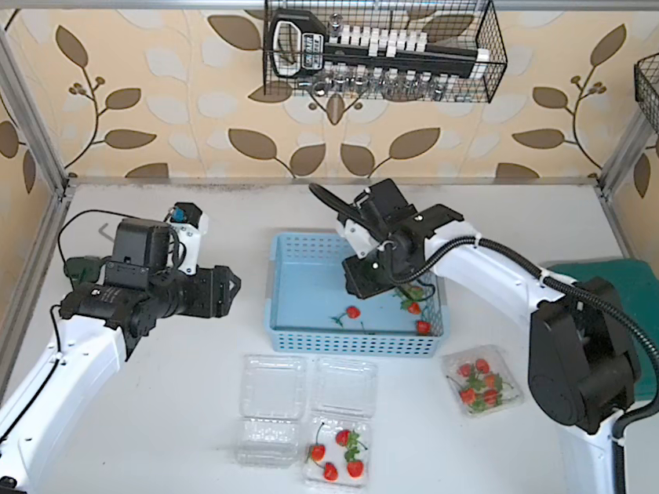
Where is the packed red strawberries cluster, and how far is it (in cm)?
(482, 391), 92.5 cm
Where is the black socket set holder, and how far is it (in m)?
(353, 60), 0.867 m
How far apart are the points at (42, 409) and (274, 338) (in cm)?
49.5
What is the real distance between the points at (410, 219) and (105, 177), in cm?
79.8
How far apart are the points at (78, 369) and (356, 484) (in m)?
0.495
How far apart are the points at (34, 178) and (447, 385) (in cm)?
92.4
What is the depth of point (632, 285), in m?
1.005
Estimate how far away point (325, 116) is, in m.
1.153
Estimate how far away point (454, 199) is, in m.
1.247
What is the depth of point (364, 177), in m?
1.274
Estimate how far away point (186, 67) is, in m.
1.062
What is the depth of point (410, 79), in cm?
88.7
